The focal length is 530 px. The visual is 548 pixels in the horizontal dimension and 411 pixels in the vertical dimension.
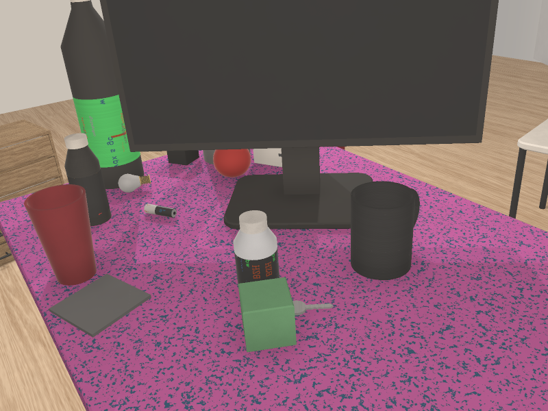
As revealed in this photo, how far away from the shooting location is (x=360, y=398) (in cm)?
47.2

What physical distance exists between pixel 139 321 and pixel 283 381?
185mm

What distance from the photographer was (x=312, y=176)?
80.2cm

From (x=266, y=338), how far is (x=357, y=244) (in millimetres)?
166

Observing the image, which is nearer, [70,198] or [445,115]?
[70,198]

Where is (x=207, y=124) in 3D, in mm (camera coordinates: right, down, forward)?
(-96, -117, 769)

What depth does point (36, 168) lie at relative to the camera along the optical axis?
2.403m

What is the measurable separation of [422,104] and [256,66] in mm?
232

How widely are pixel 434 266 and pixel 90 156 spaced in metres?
0.489

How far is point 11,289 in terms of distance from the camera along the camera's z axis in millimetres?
2251

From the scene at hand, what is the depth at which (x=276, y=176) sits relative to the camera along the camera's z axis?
88.4 centimetres

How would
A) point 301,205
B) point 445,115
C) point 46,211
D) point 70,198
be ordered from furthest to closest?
1. point 301,205
2. point 445,115
3. point 70,198
4. point 46,211

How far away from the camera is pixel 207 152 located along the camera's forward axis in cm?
97.0

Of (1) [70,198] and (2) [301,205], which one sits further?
(2) [301,205]

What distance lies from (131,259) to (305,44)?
364 millimetres

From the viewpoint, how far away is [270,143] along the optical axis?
30.47 inches

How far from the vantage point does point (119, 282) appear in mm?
649

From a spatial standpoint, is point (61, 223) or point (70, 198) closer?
point (61, 223)

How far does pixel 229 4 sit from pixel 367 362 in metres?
0.471

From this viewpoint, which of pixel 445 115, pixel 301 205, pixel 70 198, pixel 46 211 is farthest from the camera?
pixel 301 205

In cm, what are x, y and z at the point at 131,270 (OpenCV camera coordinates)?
(-18.1, 8.2, 67.9)

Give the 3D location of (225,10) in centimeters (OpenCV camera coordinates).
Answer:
(-6.3, -25.3, 69.4)

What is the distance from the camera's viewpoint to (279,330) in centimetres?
52.4
